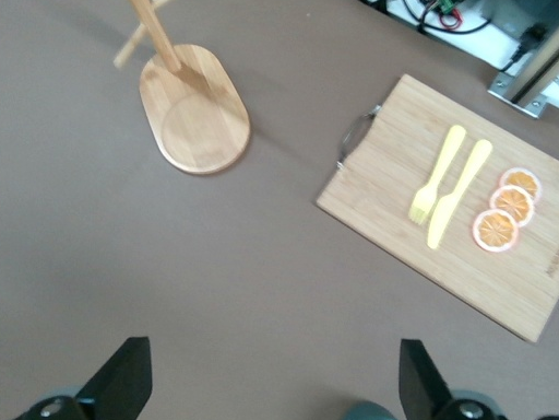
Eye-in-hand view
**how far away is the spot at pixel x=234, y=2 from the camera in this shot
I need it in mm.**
Approx. 685 millimeters.

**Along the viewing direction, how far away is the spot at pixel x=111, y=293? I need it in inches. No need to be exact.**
Approx. 23 inches.

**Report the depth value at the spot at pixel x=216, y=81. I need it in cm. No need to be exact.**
Approx. 64 centimeters.

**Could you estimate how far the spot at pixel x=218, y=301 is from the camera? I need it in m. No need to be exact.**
Approx. 0.57 meters.

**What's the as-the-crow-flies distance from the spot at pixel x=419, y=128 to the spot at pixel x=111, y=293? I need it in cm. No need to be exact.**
Approx. 48 centimeters.

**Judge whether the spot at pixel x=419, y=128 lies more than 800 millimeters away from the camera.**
No.

